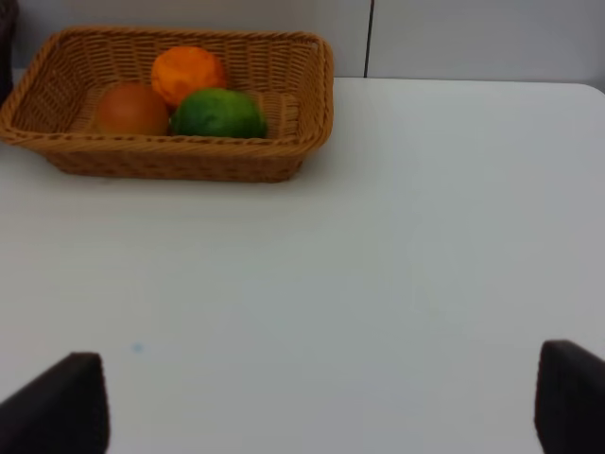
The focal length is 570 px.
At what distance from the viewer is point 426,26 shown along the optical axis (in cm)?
62.7

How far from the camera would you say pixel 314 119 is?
1.791 ft

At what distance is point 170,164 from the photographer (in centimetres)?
52.5

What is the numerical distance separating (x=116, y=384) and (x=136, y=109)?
0.828 ft

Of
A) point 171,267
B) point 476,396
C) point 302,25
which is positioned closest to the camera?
point 476,396

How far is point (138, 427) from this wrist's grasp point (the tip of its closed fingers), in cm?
31.3

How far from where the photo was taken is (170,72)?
56.6 cm

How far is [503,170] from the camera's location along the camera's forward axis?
22.45 inches

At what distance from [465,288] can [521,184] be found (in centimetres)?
14.6

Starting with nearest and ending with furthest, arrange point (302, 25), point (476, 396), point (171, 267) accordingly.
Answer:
point (476, 396)
point (171, 267)
point (302, 25)

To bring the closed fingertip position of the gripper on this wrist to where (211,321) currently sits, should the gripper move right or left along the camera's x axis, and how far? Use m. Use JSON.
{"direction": "left", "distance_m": 0.075}

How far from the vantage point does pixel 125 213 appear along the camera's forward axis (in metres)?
0.527

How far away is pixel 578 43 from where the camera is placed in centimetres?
63.8

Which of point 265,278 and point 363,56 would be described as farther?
point 363,56

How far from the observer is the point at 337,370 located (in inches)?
16.59

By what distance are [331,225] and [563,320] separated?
0.668 feet

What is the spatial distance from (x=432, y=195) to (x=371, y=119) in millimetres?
126

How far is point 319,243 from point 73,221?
0.725ft

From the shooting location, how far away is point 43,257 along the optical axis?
492mm

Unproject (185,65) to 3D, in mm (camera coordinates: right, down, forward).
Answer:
(-117, -160, 570)

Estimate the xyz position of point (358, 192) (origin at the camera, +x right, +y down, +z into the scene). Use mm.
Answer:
(52, -35, 548)

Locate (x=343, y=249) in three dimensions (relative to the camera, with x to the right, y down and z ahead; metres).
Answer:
(0.034, 0.018, 0.501)

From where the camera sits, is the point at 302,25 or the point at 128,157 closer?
the point at 128,157

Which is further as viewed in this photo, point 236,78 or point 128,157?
point 236,78

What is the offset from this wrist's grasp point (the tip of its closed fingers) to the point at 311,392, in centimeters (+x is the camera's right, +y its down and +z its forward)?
(0.2, 8.6, 28.9)

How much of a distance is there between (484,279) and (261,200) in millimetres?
210

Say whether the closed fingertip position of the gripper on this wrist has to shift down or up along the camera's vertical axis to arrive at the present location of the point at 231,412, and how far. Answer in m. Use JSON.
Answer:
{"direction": "down", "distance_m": 0.097}
